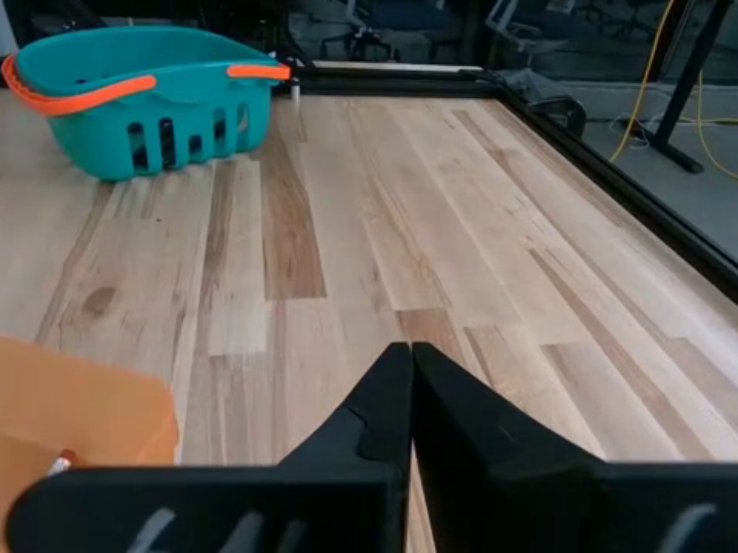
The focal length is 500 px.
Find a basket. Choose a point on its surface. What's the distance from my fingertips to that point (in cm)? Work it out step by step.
Where the fingertips would meet: at (413, 362), depth ≈ 10.9 cm
Basket: at (151, 94), depth ≈ 41.6 cm
Ahead = object depth − fingertip depth = 41.6 − 10.9 = 30.7 cm
Right of the fingertips ≈ -19.0 cm
Down from the fingertips ≈ -17.2 cm
Total distance = √(ahead² + right² + down²) = √(30.7² + (-19.0)² + (-17.2)²) = 40.0 cm
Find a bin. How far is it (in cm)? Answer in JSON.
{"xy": [5, 390], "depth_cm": 23.9}
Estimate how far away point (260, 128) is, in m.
0.523
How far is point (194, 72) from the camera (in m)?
0.427
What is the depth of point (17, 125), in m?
0.540
